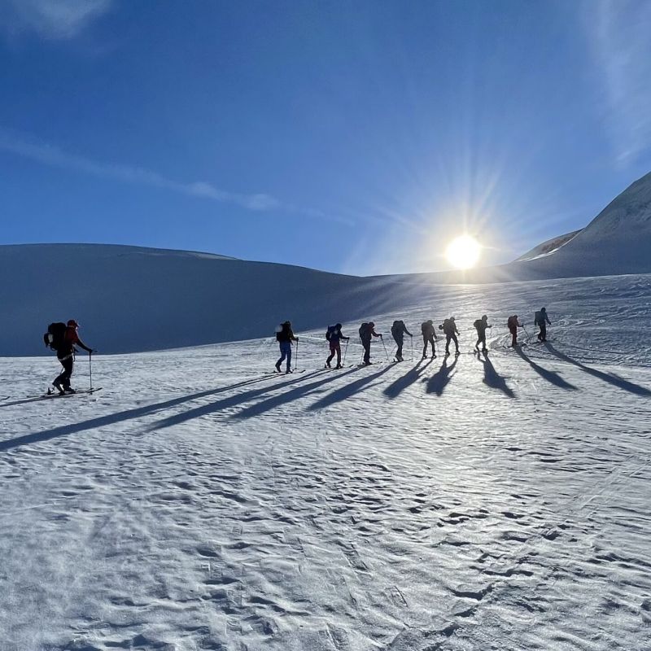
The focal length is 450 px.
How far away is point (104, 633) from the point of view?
8.53ft

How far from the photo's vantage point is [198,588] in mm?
3016

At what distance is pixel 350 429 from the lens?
7.24m

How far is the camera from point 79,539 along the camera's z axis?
11.9 feet

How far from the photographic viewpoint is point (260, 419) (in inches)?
312

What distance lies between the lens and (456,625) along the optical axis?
2.68 metres

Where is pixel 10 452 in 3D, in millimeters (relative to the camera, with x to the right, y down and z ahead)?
(-4102, 1657, 5816)

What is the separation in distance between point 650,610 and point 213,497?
11.7 feet

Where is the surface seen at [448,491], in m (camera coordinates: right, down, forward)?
(1.28, 1.72, 4.62)

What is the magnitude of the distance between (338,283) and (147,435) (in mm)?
49701

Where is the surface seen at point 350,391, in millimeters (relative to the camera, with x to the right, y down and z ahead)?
(601, 1606, 10828)

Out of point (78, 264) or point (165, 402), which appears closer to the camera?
point (165, 402)

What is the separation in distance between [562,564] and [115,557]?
3.32m

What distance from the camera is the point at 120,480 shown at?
4906mm

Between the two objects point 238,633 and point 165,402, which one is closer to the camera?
point 238,633

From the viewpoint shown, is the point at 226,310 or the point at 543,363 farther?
the point at 226,310

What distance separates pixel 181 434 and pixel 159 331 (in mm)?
37112

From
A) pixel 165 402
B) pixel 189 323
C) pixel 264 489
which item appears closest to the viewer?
pixel 264 489

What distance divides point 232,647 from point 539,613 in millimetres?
1870

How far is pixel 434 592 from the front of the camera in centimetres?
299

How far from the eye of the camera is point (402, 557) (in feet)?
11.2

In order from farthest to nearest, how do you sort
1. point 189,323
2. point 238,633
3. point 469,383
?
point 189,323 > point 469,383 > point 238,633

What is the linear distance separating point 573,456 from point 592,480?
0.80m
